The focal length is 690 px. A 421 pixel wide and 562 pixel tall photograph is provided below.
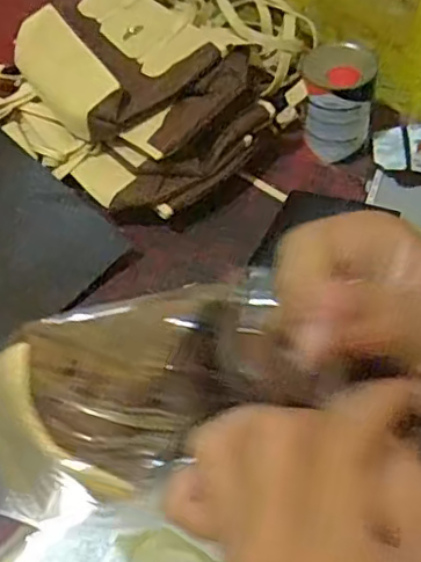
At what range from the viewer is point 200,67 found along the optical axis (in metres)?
0.914

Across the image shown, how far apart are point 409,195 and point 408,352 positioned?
80.1cm

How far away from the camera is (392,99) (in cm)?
101.5

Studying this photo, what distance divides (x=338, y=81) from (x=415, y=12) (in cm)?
13.5

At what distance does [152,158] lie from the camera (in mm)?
906

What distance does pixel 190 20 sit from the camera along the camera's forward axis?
0.995 m

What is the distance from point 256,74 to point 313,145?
12.9 centimetres

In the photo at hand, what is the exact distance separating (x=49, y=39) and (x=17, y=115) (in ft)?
0.434

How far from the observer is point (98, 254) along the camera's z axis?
3.182 feet

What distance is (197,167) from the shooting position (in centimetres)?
93.7

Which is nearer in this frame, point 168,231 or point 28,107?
point 168,231

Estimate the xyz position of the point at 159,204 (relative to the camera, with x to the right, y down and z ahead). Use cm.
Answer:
(-6.8, -10.3, 92.0)

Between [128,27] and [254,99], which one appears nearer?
[254,99]

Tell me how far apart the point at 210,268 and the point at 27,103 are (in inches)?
15.60

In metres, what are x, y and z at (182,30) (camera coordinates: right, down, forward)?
(-0.040, -0.359, 0.971)

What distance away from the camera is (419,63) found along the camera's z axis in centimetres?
94.5

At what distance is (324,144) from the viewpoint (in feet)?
3.197

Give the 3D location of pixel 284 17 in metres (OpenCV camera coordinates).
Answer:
(0.115, -0.408, 1.042)

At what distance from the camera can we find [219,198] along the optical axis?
3.164ft

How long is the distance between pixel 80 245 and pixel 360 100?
0.436 m

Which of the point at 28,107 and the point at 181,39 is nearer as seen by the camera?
the point at 181,39
